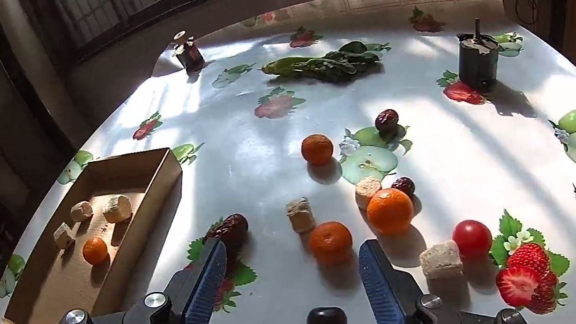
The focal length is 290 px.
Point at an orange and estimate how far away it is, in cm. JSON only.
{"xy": [390, 210], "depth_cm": 20.1}
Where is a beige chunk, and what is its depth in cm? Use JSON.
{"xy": [439, 260], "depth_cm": 16.4}
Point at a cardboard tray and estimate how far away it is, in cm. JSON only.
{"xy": [56, 282], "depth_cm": 26.6}
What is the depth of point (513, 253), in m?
0.166
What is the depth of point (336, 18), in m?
0.565
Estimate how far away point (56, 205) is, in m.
0.387
